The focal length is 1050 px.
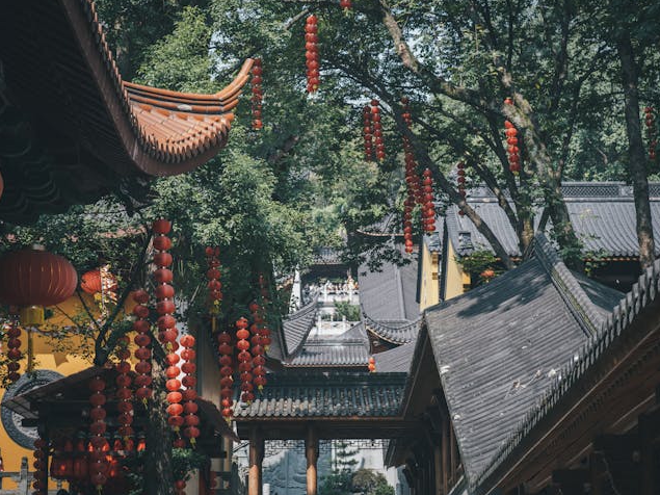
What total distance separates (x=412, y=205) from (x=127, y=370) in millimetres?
8465

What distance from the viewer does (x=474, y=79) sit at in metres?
16.5

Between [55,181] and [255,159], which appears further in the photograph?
[255,159]

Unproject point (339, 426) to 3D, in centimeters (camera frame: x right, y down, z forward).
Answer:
(19, 359, 2106)

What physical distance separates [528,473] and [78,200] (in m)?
5.37

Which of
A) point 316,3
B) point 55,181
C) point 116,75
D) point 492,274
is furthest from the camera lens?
point 492,274

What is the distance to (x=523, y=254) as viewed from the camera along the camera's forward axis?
56.2ft

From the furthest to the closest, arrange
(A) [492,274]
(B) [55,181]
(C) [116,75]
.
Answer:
(A) [492,274] → (B) [55,181] → (C) [116,75]

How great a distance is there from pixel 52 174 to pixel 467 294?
35.9 ft

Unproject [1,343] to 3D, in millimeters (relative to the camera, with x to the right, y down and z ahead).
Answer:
(-5143, 1506, 16425)

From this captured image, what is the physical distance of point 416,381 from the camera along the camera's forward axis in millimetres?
16885

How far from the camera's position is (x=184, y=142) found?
7.00m

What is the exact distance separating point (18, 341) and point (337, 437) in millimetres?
11350

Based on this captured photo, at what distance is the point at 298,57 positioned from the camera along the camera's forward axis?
17874 millimetres

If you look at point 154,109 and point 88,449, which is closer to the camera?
point 154,109

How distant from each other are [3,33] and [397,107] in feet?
44.6

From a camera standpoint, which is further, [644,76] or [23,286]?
[644,76]

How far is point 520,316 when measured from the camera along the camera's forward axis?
1415 cm

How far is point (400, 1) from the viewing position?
17.2 m

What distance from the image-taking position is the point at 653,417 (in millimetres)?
6790

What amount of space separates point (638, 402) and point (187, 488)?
11020 mm

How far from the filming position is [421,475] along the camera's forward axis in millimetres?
21825

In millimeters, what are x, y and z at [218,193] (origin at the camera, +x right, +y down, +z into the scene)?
(-1421, -684, 13427)
